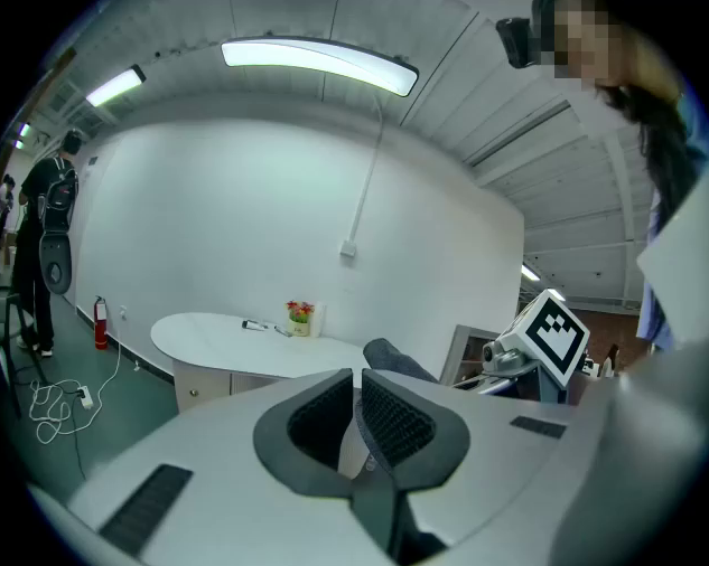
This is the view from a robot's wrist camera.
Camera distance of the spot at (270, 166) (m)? 0.964
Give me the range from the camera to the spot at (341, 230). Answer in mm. 1060
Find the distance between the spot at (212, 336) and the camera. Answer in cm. 57.1
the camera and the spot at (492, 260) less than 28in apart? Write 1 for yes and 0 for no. 0
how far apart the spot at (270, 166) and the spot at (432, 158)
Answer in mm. 1309
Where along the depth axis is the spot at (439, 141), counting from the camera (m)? 1.176
